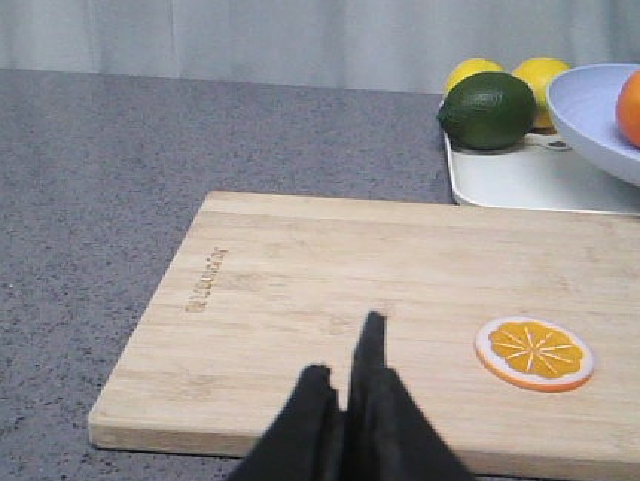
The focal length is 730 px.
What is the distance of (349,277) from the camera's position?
429 mm

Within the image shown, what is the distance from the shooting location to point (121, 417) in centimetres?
32.3

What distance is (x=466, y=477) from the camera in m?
0.085

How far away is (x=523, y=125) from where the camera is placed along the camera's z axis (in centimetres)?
63.0

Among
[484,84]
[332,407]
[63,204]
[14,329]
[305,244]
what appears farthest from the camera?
[484,84]

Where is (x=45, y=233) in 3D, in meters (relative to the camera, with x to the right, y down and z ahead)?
(-0.184, -0.005, 0.504)

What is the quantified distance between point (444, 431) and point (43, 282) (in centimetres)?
26.3

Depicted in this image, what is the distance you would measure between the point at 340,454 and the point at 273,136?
1.914 ft

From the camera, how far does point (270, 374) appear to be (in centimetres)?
34.9

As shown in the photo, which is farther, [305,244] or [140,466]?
[305,244]

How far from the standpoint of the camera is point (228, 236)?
0.469m

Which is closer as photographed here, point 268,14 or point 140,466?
point 140,466

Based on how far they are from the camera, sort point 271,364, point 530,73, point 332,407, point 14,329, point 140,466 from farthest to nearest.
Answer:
1. point 530,73
2. point 14,329
3. point 271,364
4. point 140,466
5. point 332,407

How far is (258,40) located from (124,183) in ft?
0.963

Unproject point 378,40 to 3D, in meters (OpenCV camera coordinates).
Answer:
(0.064, -0.217, 0.796)

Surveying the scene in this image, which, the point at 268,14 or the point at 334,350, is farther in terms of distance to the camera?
the point at 268,14

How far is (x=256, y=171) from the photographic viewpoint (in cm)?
60.4

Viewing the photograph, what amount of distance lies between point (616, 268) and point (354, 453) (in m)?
0.376

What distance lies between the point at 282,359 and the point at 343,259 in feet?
0.340

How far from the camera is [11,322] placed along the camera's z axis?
0.413 meters

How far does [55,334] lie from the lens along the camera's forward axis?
0.404 metres

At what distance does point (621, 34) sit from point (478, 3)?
0.516 ft

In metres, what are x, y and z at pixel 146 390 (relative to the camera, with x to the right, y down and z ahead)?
(-0.079, 0.069, 0.338)
